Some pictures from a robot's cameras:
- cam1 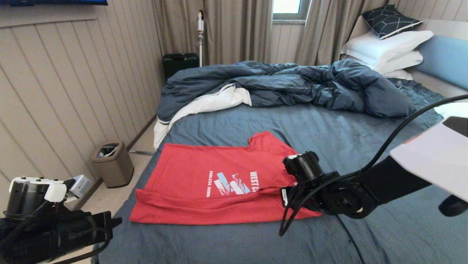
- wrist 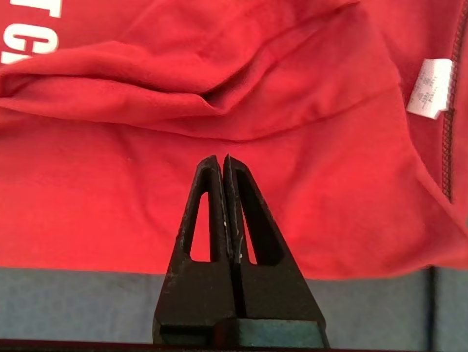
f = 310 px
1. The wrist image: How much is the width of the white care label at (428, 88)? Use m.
Maybe 0.017 m.
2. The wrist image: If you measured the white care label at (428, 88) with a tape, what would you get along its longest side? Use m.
About 0.029 m, I think.
